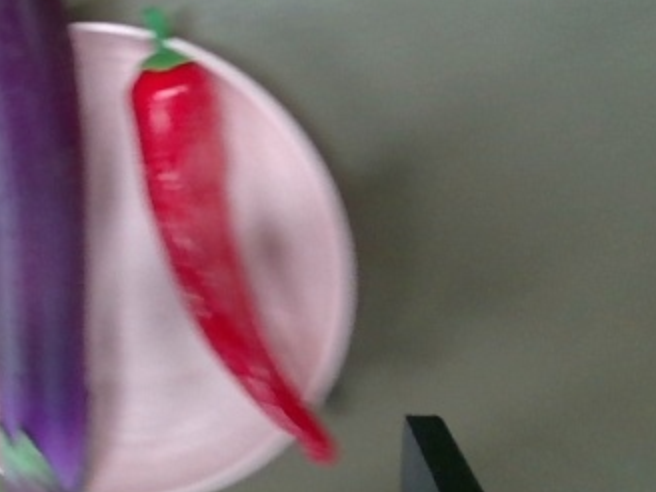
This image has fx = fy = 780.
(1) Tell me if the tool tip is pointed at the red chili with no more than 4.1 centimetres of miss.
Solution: no
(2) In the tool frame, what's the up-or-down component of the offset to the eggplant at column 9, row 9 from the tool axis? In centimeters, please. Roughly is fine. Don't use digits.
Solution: ten centimetres up
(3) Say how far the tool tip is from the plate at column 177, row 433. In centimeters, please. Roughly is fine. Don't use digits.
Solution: eighteen centimetres
